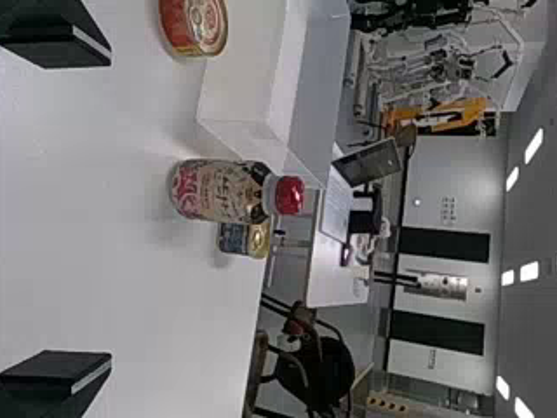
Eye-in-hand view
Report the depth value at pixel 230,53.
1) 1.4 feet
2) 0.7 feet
1) 1.4 feet
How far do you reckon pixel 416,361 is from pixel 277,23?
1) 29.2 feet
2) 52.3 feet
1) 29.2 feet
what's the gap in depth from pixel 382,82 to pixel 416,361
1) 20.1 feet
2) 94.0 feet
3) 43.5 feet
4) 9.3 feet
4) 9.3 feet
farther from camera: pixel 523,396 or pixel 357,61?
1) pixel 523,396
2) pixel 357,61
1) pixel 523,396
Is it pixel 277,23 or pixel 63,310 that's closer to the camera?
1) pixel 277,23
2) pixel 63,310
2) pixel 63,310
